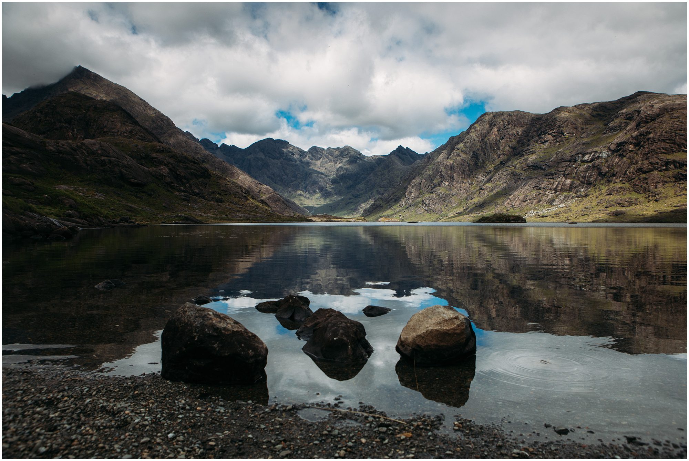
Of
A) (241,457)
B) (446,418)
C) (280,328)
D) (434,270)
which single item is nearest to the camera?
(241,457)

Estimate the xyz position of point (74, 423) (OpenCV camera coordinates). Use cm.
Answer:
(-802, 575, 953)

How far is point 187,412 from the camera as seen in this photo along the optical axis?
1060cm

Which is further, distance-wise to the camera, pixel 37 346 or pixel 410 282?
pixel 410 282

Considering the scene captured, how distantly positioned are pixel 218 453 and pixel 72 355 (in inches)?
439

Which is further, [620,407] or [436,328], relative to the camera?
[436,328]

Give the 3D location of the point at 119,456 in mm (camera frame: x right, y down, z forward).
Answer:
(-5816, 5843, 8281)

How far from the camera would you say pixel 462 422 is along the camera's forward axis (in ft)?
33.7

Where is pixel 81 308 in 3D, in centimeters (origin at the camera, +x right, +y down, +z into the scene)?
(-1841, 548, 2241)

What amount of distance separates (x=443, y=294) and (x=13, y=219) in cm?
10353

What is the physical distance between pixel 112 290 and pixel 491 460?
31.0 metres

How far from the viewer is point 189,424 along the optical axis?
9.91 m

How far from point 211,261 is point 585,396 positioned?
4637cm

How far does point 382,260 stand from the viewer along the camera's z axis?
5238 centimetres

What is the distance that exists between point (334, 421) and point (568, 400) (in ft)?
27.7

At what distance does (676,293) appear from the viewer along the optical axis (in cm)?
2769

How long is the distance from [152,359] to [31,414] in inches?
200

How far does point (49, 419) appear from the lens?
970cm

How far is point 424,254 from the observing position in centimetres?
5903

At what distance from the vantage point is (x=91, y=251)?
55.5 metres

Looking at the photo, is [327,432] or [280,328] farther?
[280,328]

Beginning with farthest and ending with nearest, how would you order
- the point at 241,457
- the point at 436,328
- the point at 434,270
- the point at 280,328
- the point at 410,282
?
the point at 434,270 > the point at 410,282 > the point at 280,328 > the point at 436,328 > the point at 241,457

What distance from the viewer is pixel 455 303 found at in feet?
82.5
